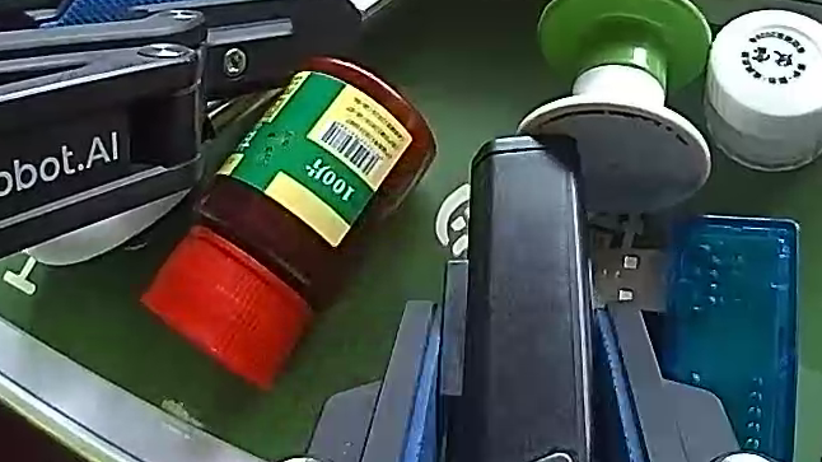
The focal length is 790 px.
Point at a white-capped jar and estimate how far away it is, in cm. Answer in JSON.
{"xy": [779, 85], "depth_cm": 13.7}
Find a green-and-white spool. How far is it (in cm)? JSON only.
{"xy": [620, 79], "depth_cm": 13.3}
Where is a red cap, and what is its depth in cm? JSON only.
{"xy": [229, 306], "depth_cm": 12.2}
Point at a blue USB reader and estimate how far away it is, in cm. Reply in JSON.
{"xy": [728, 308], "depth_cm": 11.9}
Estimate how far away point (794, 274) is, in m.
0.121
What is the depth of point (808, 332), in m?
0.129
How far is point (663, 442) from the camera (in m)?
0.084
